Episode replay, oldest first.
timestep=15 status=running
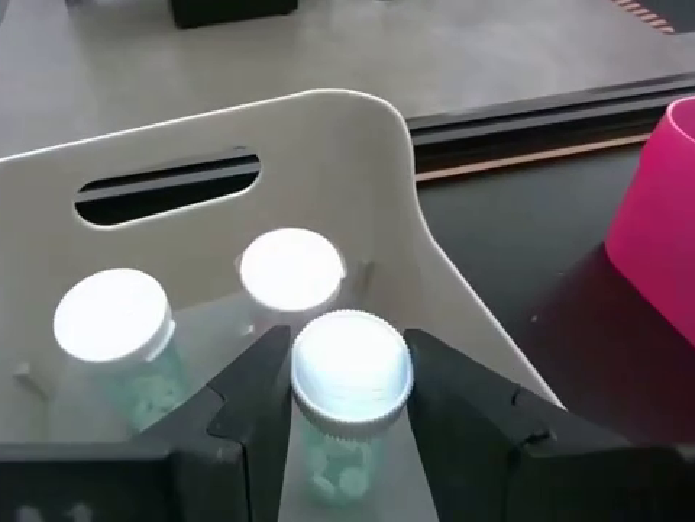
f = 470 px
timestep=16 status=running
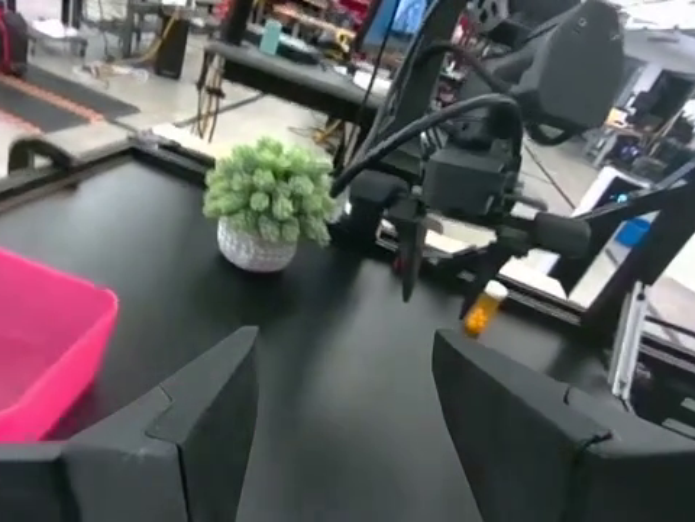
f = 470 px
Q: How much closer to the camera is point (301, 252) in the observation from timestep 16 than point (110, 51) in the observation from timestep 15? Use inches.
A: 57.4
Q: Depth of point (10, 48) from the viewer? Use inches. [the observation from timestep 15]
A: 82.7
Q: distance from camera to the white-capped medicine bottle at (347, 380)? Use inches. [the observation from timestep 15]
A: 3.6
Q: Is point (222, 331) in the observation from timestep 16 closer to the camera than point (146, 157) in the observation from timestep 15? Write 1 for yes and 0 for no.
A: 0
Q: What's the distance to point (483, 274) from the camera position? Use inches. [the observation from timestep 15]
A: 9.2
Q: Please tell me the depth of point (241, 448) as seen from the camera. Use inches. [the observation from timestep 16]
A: 3.3
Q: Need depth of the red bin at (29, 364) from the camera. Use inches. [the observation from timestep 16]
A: 13.6
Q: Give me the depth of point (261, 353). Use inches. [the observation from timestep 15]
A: 3.5
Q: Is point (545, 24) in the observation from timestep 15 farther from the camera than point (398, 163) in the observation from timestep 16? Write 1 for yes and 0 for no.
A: 1
